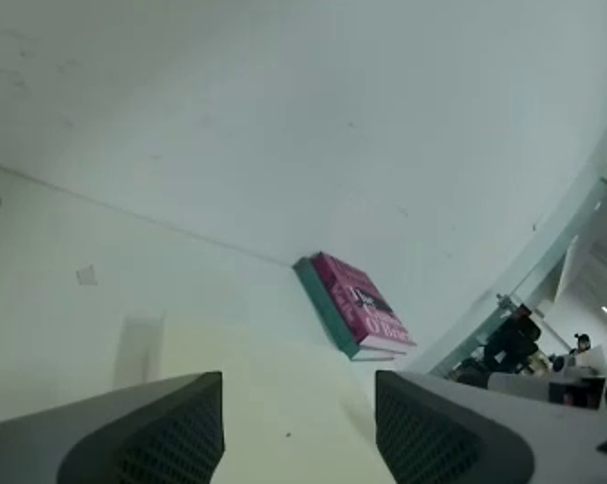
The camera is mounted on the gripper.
depth to the point at x=98, y=295 - 25.4 centimeters
nearest to cam (the point at x=522, y=264|the point at x=210, y=118) - the point at x=210, y=118
3D dist the point at x=192, y=181 to the point at x=522, y=264 - 176.6 centimeters
camera-to-point at x=149, y=73 distance - 29.7 centimeters
straight-line distance the point at x=94, y=360 to the point at x=149, y=73 - 34.3 centimeters
depth at the point at x=291, y=474 - 16.6 centimeters
nearer of the point at x=94, y=360 and the point at x=192, y=181 - the point at x=94, y=360
